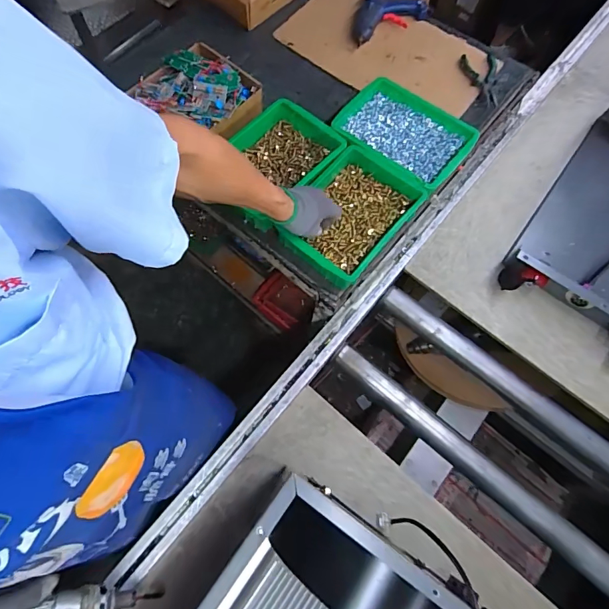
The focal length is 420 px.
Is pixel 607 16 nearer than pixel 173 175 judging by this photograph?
No

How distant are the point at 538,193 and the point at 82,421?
0.919m

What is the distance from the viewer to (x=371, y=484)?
0.678m

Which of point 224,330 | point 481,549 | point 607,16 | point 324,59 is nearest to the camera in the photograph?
point 481,549

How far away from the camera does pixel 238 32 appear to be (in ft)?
3.185

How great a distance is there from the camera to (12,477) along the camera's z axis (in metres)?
0.255

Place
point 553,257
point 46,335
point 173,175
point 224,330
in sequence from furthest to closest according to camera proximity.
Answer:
point 224,330 > point 553,257 > point 173,175 > point 46,335

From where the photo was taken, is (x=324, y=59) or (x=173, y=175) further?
(x=324, y=59)

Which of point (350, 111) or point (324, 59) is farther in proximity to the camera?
point (324, 59)

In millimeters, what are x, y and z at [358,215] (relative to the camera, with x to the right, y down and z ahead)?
(100, -171, 781)

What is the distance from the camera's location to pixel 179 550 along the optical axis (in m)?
0.633

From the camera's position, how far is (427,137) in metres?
0.836

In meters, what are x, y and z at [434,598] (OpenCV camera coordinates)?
(0.114, 0.260, 0.409)

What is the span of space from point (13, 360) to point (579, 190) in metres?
1.019

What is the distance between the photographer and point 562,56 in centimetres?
96.9

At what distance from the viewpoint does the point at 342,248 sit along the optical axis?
0.748 metres

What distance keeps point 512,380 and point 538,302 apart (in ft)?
0.505

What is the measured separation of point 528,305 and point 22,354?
0.791 m

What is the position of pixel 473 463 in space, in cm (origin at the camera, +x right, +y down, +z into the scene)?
(26.7, 25.1, 71.8)

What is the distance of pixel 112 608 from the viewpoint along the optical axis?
0.572m

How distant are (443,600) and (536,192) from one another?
76.8 centimetres

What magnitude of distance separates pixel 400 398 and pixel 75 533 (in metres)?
0.502

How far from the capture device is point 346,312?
76.4 centimetres
